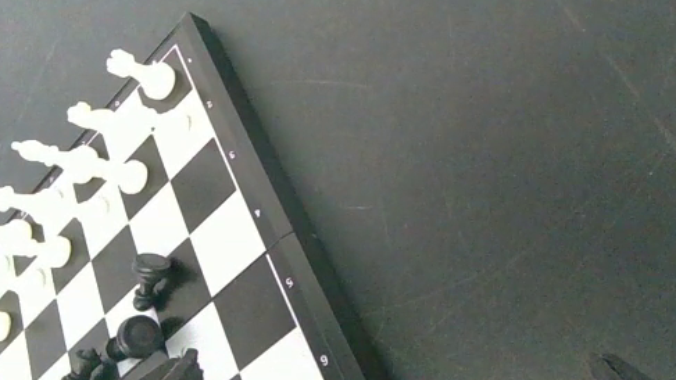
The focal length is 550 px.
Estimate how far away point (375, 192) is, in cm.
20.6
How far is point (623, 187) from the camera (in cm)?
16.0
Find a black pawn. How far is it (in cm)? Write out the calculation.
Pixel: (150, 265)
Edge pixels: (151, 254), (151, 305)
Apparent size = 305 - 254 = 51 px
Actual size ≈ 2.2 cm
Depth = focal length × actual size / apparent size = 550 × 2.2 / 51 = 23.7 cm
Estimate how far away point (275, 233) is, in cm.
20.7
